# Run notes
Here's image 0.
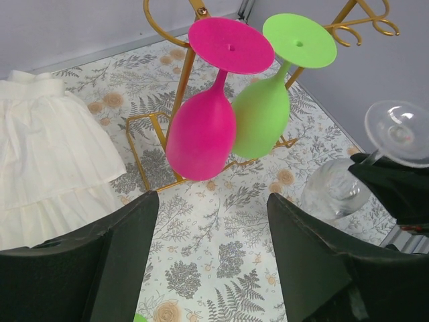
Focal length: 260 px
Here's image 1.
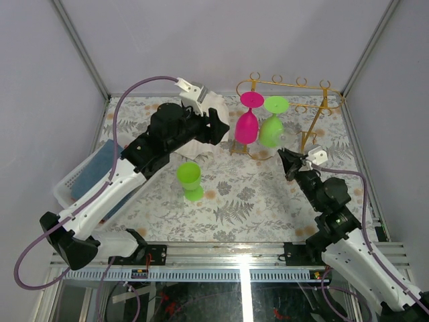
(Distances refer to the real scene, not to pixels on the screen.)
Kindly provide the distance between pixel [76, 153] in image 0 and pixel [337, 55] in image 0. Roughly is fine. 0.66 metres
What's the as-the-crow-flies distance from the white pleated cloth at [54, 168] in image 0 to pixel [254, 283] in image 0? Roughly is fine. 0.39 metres
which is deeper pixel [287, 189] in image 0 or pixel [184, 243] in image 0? pixel [287, 189] in image 0
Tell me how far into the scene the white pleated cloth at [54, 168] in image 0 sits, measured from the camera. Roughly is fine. 0.41 metres
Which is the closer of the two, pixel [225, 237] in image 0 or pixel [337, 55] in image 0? pixel [225, 237] in image 0
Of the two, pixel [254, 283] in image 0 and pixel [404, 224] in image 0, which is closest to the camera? pixel [404, 224] in image 0
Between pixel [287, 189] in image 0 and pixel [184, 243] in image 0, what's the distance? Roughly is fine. 0.25 metres
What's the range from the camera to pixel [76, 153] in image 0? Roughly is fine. 0.44 metres
